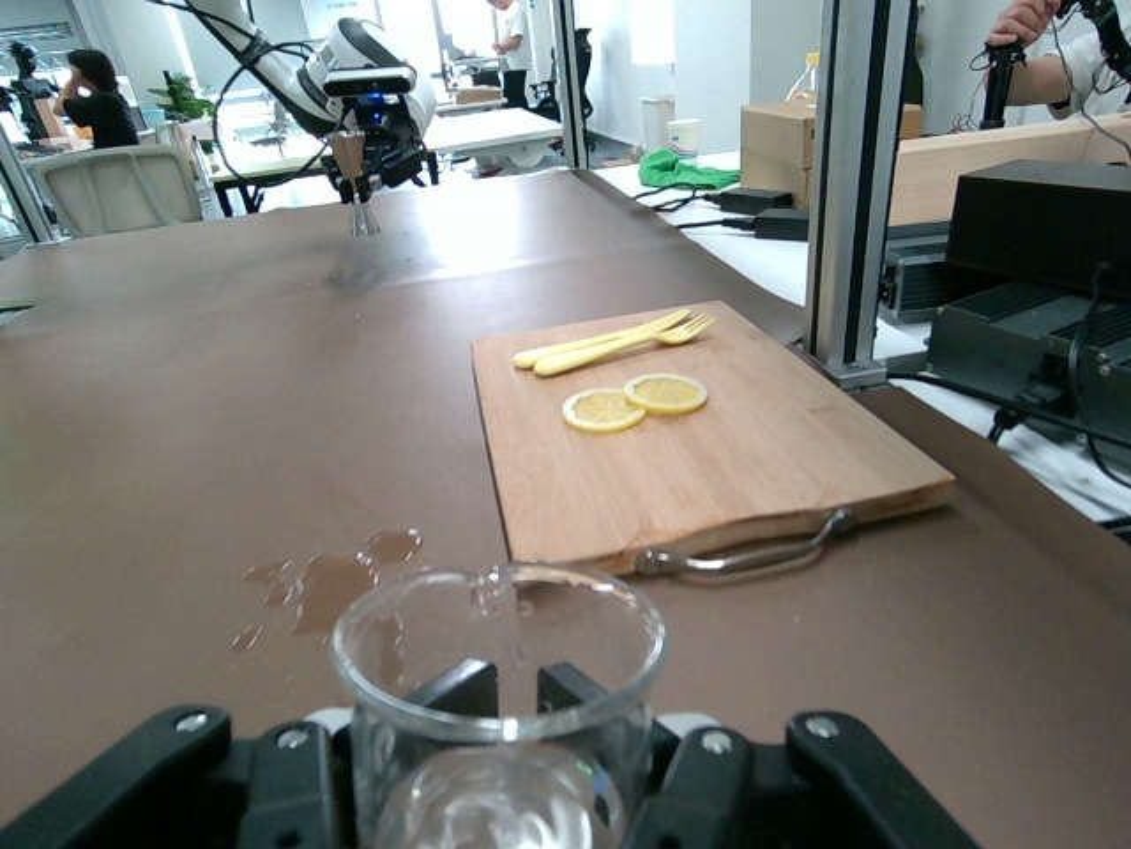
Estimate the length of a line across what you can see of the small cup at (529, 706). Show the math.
True size ≈ 4.8 cm
Edges: (356, 706), (647, 706)
Size in pixels = 647 - 356 = 291 px
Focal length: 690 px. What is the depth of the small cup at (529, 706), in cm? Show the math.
Depth = focal length * true size / size in pixels = 690 * 4.8 / 291 = 11.4 cm
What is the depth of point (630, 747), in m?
0.108
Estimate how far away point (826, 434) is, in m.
0.413
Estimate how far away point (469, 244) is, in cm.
102.7
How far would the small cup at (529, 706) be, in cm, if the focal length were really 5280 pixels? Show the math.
Depth = focal length * true size / size in pixels = 5280 * 4.8 / 291 = 87.1 cm
